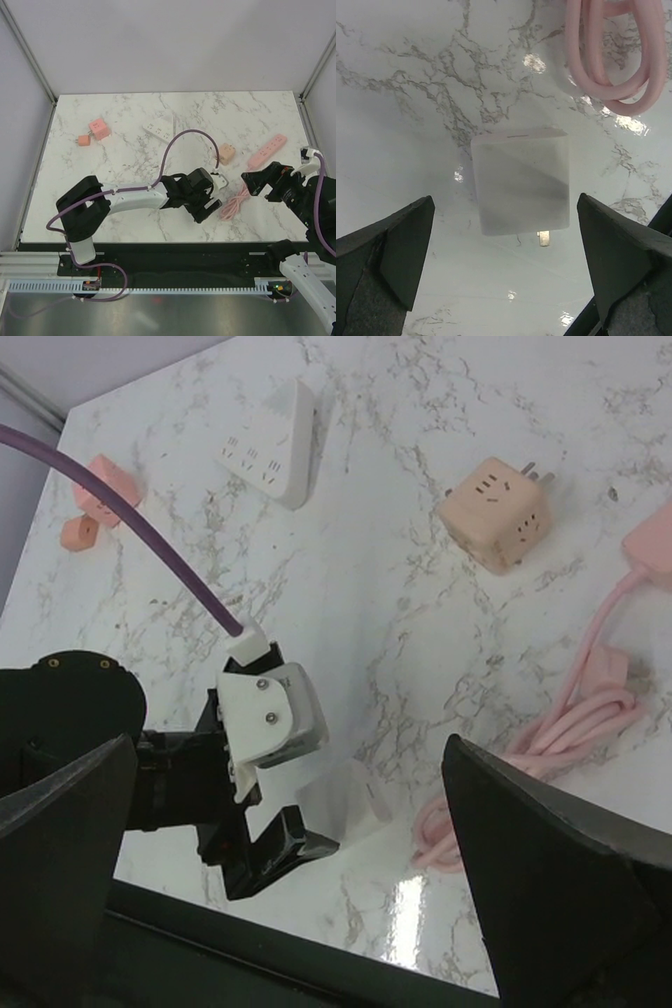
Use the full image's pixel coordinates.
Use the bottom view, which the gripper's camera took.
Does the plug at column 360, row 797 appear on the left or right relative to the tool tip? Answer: right
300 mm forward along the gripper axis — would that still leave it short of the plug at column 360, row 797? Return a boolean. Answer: False
